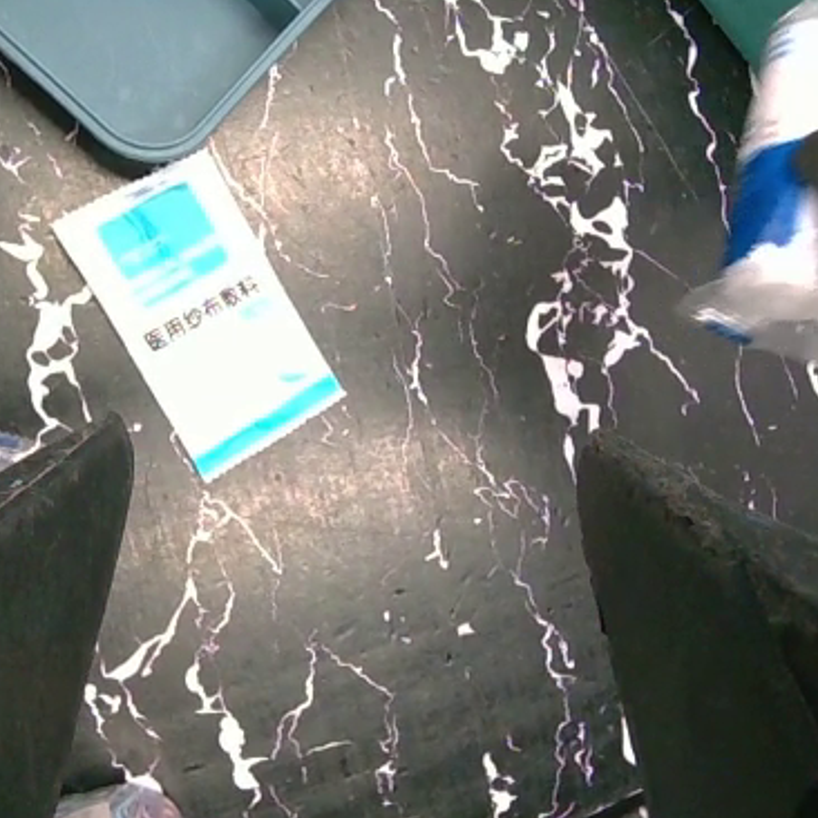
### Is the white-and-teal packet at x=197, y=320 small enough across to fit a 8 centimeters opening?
yes

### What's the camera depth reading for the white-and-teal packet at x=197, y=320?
30.4 centimeters

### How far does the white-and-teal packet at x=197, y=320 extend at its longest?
10.3 centimeters

